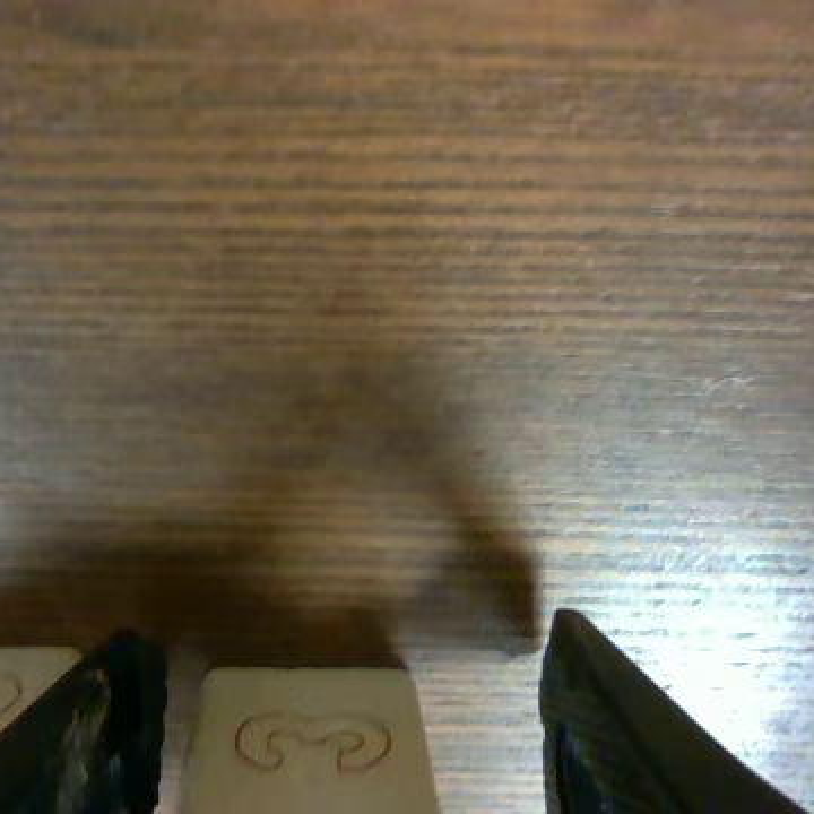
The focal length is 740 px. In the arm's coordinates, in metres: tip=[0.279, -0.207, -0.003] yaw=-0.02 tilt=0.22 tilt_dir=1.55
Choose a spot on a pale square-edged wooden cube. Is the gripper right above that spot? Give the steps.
Pale square-edged wooden cube: at (306, 742)
Going straight down, the gripper lands at: (319, 668)
Error right in the picture ≈ -0.001 m
Error up in the picture ≈ -0.002 m
Picture right, in the arm's axes = (cos(yaw), sin(yaw)) = (cos(-0.02), sin(-0.02)) = (1.000, -0.020)
Picture up, in the arm's axes = (-sin(yaw), cos(yaw)) = (0.020, 1.000)
Move = error right · picture right + error up · picture up = -0.001 · (1.000, -0.020) + (-0.002) · (0.020, 1.000) = (-0.001, -0.002) m
Target = tip + move = (0.279, -0.207) + (-0.001, -0.002) = (0.278, -0.209) m
Distance to move = √((-0.001)² + (-0.002)²) = 0.002 m
Lined up (within 0.02 m)? 0.002 < 0.02, so yes
